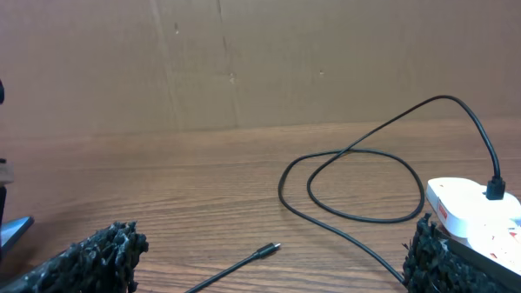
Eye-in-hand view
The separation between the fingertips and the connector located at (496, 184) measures 11.4 in.
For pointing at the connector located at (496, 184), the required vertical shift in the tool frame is down.
